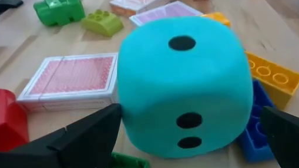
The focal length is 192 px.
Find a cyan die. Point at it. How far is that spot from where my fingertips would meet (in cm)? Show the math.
Where the fingertips would meet: pixel (192, 113), depth: about 10.9 cm
Cyan die: pixel (182, 85), depth: about 9.2 cm
Ahead = object depth - fingertip depth = 9.2 - 10.9 = -1.7 cm
Right of the fingertips: about -0.7 cm
Down from the fingertips: about -1.6 cm
Straight-line distance = sqrt(ahead^2 + right^2 + down^2) = sqrt((-1.7)^2 + (-0.7)^2 + (-1.6)^2) = 2.4 cm
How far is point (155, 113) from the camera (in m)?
0.099
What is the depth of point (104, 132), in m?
0.087
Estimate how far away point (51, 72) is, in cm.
19.9
